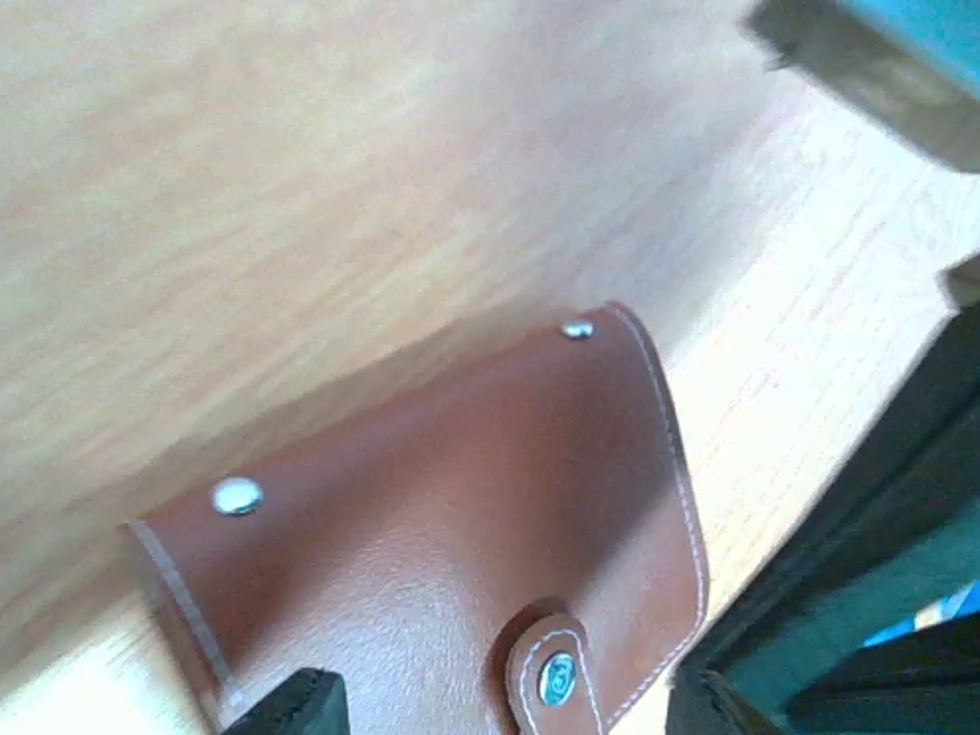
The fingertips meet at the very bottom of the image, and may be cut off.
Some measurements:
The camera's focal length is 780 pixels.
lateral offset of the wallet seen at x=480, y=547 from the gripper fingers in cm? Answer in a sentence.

It comes to 0.5 centimeters to the left.

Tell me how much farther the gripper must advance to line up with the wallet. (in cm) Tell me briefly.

The wallet: 3.8 centimeters.

